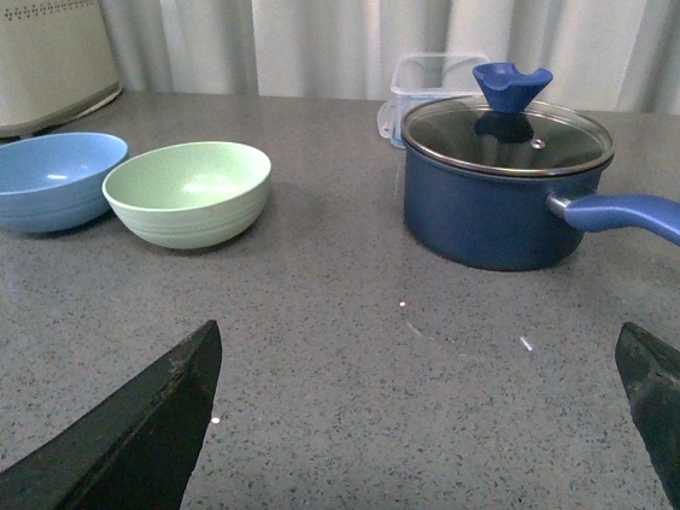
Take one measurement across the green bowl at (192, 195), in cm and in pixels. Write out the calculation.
Real span ~ 12.7 cm
Edges: (105, 195), (267, 195)
Span in pixels = 267 - 105 = 162 px
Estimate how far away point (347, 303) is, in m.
0.349
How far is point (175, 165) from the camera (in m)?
0.459
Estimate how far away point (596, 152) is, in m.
0.361
